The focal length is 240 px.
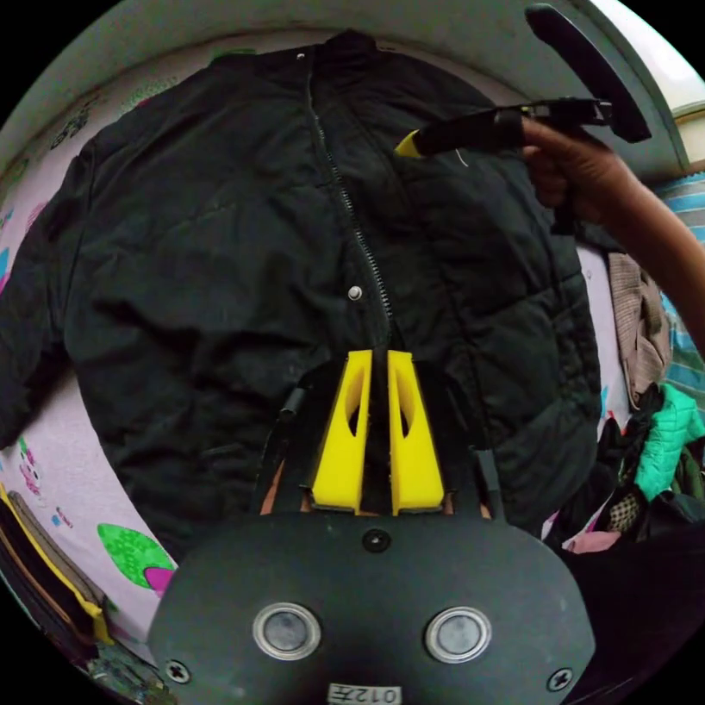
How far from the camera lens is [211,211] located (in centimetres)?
14.1

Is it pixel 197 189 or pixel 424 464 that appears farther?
pixel 197 189

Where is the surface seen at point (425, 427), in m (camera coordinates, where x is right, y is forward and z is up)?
(0.025, 0.080, -0.026)

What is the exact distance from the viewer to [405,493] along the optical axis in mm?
61

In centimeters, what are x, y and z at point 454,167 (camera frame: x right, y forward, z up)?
(8.6, 16.4, 16.3)

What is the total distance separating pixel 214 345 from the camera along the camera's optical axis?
141 millimetres

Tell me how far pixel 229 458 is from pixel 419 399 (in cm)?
13.9

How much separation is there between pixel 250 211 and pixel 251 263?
0.135 ft

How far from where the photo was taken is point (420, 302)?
171 millimetres

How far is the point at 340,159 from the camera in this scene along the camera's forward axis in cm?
15.8

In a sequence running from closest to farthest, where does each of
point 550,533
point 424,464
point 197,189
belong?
point 424,464
point 197,189
point 550,533

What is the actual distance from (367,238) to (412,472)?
15.8 centimetres

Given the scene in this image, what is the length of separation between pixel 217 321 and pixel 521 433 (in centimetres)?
26.7

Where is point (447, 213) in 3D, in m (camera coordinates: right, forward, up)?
(0.073, 0.163, 0.110)

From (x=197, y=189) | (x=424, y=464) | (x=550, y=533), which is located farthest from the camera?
(x=550, y=533)

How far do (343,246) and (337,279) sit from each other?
0.024 meters

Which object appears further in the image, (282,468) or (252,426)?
(252,426)

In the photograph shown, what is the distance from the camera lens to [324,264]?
0.155 meters

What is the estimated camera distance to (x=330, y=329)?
15.6 centimetres

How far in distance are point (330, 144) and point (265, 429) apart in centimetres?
22.7

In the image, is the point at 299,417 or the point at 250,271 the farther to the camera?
the point at 250,271

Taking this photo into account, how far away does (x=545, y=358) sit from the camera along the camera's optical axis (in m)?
0.180

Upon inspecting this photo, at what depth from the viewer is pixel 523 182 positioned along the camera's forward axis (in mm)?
174
